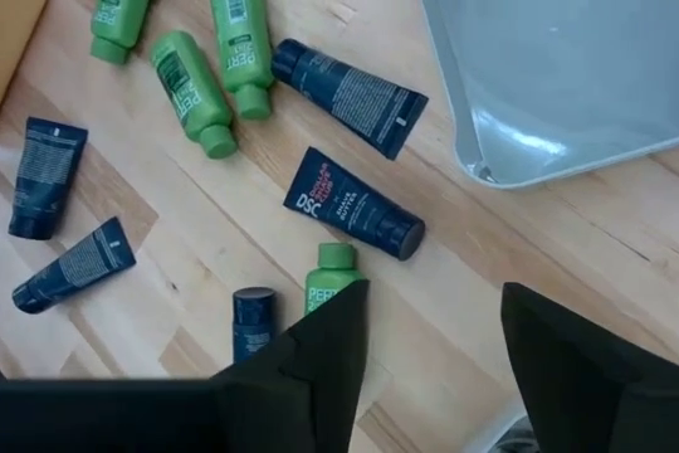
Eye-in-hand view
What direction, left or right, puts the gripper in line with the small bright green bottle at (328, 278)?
Left.

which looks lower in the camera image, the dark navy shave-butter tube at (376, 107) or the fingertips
The fingertips.

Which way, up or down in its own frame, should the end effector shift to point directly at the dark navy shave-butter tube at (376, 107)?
Up.

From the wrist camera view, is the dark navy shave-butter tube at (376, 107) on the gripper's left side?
Yes.

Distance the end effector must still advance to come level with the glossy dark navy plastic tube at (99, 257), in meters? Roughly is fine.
0.21 m.

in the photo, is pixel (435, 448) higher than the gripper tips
No.

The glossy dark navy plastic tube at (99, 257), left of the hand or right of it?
Left.

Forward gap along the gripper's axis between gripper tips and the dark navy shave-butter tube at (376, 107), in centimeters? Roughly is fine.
18 cm.

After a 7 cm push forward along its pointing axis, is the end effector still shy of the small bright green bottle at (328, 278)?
Yes.

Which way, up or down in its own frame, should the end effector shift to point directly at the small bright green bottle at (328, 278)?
Down.

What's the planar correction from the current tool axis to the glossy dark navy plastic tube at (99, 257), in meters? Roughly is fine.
Left by 0.26 m; down by 0.08 m.

